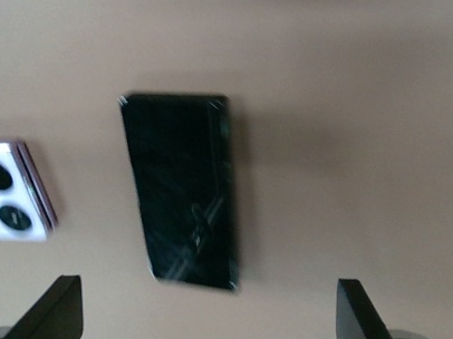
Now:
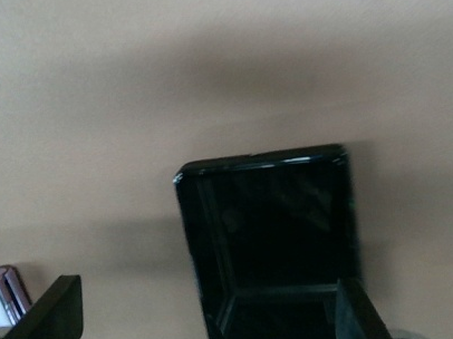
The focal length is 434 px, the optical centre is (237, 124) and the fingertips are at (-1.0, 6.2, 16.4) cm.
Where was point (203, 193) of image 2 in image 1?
[138, 116]
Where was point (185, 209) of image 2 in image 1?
[127, 127]
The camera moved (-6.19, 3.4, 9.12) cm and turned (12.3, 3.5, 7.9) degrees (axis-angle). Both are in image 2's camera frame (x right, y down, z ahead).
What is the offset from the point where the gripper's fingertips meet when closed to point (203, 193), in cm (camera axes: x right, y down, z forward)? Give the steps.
Same point in image 1: (138, 116)
Lens distortion: small
Without the rotation = (138, 116) rotated by (-12.3, -3.5, -7.9) degrees = (113, 227)
Shift in x = 113 - 203 = -90 px
Pixels from centre = 113 - 237 = -124 px
Depth = (focal length · move right - pixels from centre · move ahead) / shift = (434 · (-6.19) - (-124) · 9.12) / (-90) = (-2686.46 - (-1130.88)) / (-90) = -1555.58 / (-90) = 17.3 cm
Right of the camera = (x - centre x) · depth / focal length = (203 - 237) · 17.3 / 434 = -1.4 cm
Down from the camera = (y - centre y) · depth / focal length = (193 - 124) · 17.3 / 434 = 2.8 cm
From the fingertips = (right, down, depth) - fingertips = (-1.4, 2.8, 17.3) - (-1.0, 6.2, 16.4) = (-0.4, -3.4, 0.9) cm
Between the fingers? no
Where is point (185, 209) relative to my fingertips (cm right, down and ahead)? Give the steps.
Same point in image 1: (127, 127)
Lens distortion: small
Without the rotation = (127, 127) rotated by (-12.3, -3.5, -7.9) degrees = (103, 240)
Shift in x = 103 - 185 = -82 px
Pixels from centre = 103 - 237 = -134 px
Depth = (focal length · move right - pixels from centre · move ahead) / shift = (434 · (-6.19) - (-134) · 9.12) / (-82) = (-2686.46 - (-1222.08)) / (-82) = -1464.38 / (-82) = 17.9 cm
Right of the camera = (x - centre x) · depth / focal length = (185 - 237) · 17.9 / 434 = -2.1 cm
Down from the camera = (y - centre y) · depth / focal length = (209 - 124) · 17.9 / 434 = 3.5 cm
From the fingertips = (right, down, depth) - fingertips = (-2.1, 3.5, 17.9) - (-1.0, 6.2, 16.4) = (-1.1, -2.7, 1.5) cm
Between the fingers? no
